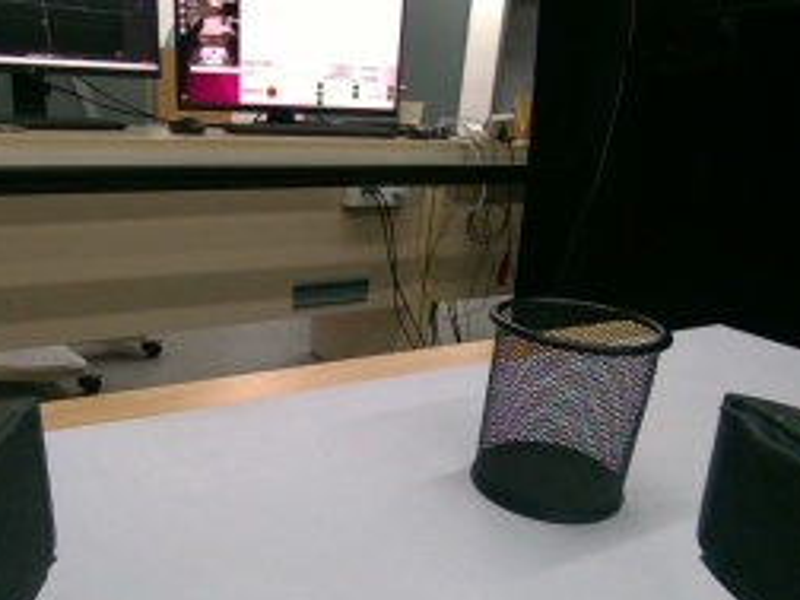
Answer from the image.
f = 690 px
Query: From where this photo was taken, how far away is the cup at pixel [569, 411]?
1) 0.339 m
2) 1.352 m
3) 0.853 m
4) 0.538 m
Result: 1
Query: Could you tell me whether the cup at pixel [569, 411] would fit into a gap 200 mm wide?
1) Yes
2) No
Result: 1
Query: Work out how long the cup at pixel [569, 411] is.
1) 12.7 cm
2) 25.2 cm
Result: 1
